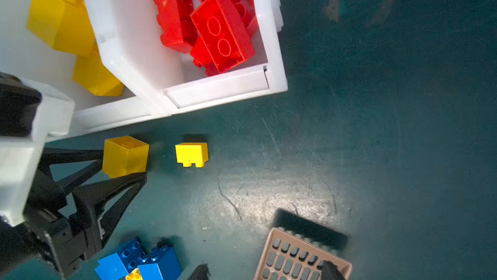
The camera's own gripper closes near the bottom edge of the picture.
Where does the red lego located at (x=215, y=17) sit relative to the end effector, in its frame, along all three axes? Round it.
0.03 m left / 0.11 m up / 0.13 m forward
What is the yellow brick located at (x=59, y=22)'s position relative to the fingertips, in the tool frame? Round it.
0.16 m left / 0.11 m up / 0.14 m forward
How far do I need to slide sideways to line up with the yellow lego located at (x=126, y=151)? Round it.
0.14 m left
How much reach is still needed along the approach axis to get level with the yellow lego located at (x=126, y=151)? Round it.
0.14 m
